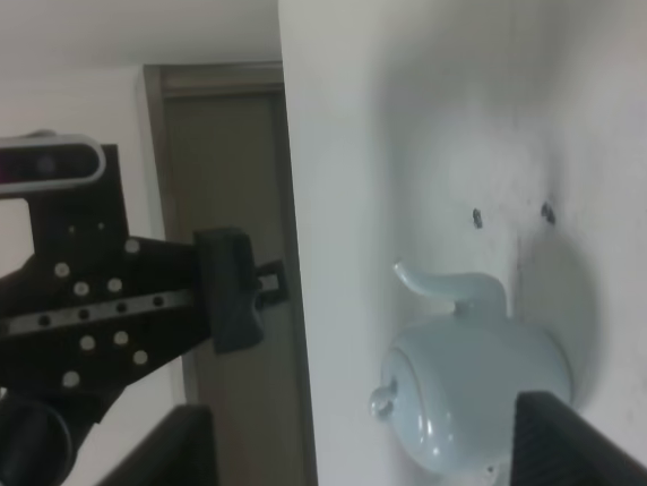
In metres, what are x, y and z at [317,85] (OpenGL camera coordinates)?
(-0.006, 0.151, -0.659)

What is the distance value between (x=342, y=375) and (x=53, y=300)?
41.2 centimetres

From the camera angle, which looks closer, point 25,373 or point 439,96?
point 25,373

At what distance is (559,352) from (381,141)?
24.5 centimetres

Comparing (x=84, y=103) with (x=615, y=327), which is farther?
(x=84, y=103)

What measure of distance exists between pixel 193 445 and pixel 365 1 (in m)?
0.465

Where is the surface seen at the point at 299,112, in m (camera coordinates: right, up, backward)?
(-0.026, 0.139, -0.732)

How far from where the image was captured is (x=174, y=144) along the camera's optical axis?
1.281 m

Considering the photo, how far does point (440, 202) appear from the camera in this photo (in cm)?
42.3

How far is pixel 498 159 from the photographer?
13.85 inches

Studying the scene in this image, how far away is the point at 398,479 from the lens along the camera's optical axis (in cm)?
54.8

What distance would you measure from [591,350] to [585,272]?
0.112ft

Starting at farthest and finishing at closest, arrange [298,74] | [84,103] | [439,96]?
[84,103] → [298,74] → [439,96]

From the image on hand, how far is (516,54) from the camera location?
32.8 centimetres

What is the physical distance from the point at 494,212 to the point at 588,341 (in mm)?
90

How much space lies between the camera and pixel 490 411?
0.277 metres

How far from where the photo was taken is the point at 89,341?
0.302 meters

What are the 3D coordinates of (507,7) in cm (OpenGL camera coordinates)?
(8.8, 11.3, -33.2)

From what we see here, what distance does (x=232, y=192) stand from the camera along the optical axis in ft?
4.361

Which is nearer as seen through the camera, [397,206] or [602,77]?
[602,77]

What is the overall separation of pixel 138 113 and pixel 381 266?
2.798ft

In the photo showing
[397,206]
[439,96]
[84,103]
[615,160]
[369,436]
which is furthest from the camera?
[84,103]

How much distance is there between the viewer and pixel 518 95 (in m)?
0.331
